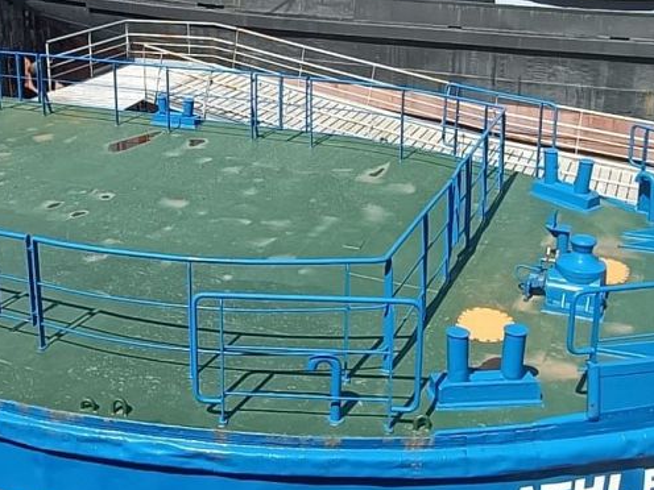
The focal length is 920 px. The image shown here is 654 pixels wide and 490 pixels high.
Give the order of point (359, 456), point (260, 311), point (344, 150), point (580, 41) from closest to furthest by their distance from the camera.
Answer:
1. point (359, 456)
2. point (260, 311)
3. point (344, 150)
4. point (580, 41)

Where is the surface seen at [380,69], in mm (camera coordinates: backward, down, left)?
(-13358, -2577, -728)

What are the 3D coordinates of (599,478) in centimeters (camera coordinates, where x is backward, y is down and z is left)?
(-514, 116, -135)

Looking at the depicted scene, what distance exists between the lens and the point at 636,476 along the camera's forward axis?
5.22 meters

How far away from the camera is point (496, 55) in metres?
12.7

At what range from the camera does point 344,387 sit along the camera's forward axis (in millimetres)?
5212

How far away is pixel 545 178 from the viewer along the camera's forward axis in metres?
8.07

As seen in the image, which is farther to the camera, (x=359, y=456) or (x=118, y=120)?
(x=118, y=120)

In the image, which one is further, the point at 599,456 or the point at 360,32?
the point at 360,32

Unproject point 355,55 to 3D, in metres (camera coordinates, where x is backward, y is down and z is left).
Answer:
(-13.53, -2.81, -0.38)

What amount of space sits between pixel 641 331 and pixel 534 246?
1.28 m

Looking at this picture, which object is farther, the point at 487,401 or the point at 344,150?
the point at 344,150

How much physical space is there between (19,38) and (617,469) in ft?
50.9

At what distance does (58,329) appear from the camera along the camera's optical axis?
5693 mm

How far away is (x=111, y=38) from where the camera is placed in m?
15.0

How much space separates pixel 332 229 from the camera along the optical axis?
6879 mm

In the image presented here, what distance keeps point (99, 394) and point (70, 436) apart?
13.7 inches

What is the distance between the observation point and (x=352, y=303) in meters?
4.59

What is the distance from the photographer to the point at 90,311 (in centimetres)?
586

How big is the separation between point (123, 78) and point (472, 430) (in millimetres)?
10186

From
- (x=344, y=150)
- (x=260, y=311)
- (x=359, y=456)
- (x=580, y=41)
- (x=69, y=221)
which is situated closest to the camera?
(x=359, y=456)

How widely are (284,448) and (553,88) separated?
9.09m

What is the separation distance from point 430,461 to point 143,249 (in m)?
2.63
